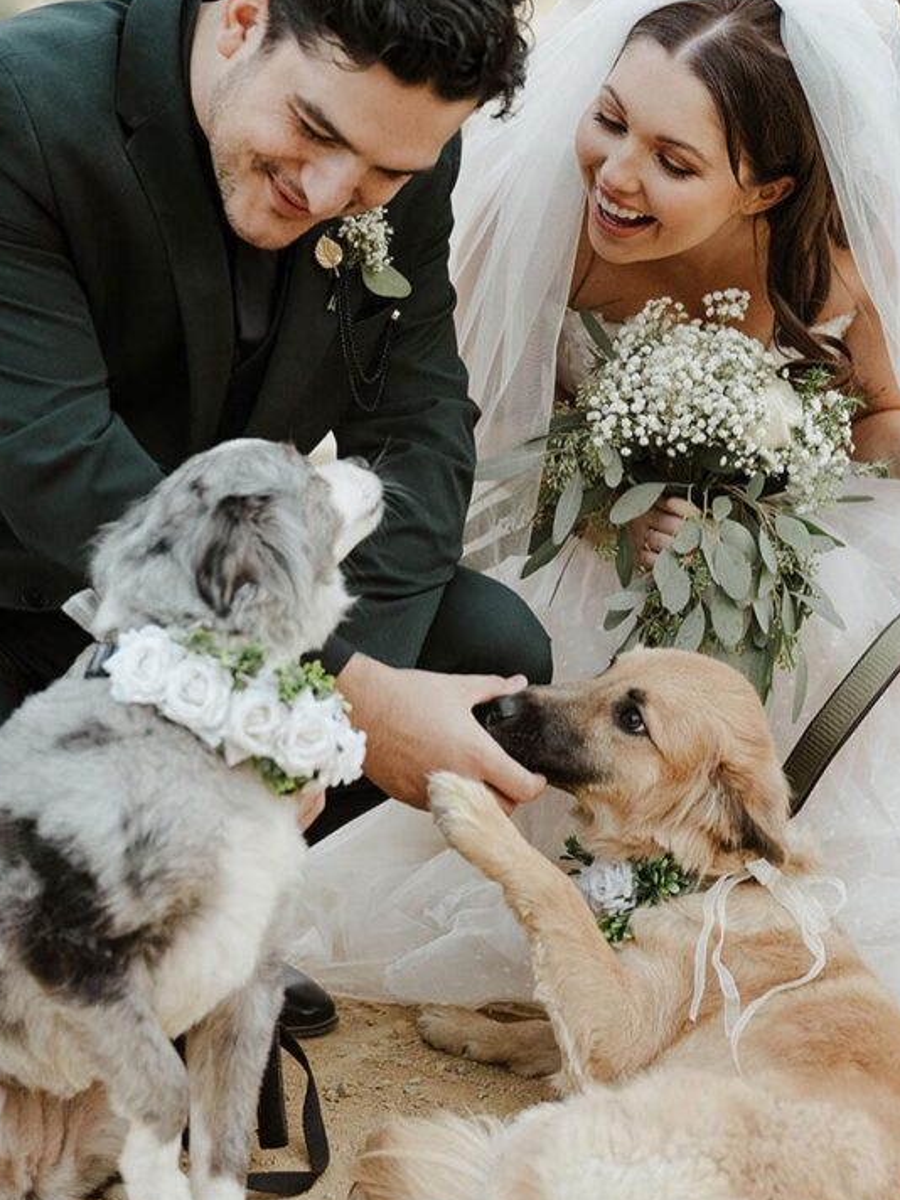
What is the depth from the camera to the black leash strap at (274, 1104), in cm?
336.1
